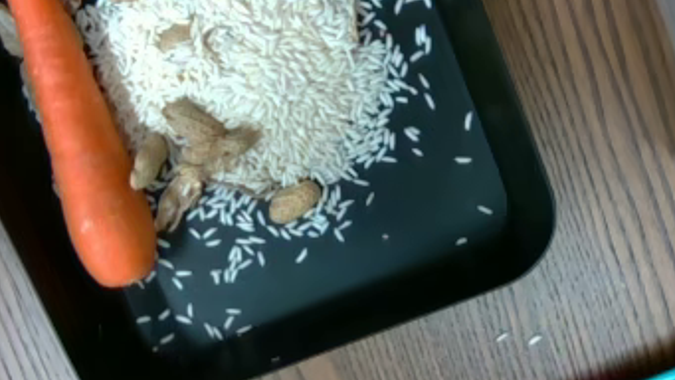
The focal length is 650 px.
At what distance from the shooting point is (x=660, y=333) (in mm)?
257

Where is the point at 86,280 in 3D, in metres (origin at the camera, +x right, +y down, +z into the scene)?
(-0.101, 0.037, 0.263)

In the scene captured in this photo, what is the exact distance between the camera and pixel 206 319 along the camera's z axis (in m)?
0.274

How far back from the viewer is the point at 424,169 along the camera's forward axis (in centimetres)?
25.9

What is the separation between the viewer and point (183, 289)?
0.897 feet

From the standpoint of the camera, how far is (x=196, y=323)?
0.274 meters

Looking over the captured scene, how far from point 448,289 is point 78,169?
0.483ft

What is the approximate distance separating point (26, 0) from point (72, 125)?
4.8 cm

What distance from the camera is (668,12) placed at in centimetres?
24.4

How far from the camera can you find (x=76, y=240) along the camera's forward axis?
0.248 meters

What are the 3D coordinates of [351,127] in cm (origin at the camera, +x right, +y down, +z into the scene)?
(0.6, -2.4, 25.7)

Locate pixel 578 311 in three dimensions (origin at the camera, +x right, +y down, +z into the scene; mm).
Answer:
(101, 51, 260)

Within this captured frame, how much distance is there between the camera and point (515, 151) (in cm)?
24.0

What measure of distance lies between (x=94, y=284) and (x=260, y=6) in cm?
12.9

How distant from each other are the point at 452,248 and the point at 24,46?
7.10 inches

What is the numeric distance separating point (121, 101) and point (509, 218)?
0.160 metres

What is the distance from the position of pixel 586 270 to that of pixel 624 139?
55 mm

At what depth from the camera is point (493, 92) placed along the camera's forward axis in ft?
0.800
